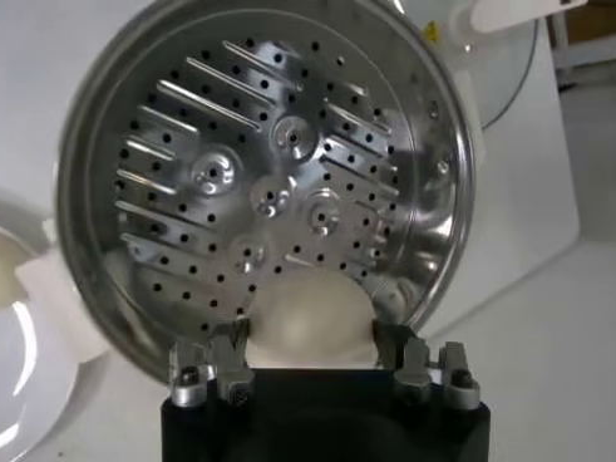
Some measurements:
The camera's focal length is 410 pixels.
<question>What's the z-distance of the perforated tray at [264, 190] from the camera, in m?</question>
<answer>0.346 m</answer>
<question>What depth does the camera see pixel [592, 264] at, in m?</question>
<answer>0.641 m</answer>
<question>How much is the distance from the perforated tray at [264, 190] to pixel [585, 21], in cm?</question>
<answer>131.9 cm</answer>
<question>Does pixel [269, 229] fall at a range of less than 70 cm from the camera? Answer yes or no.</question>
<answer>Yes</answer>
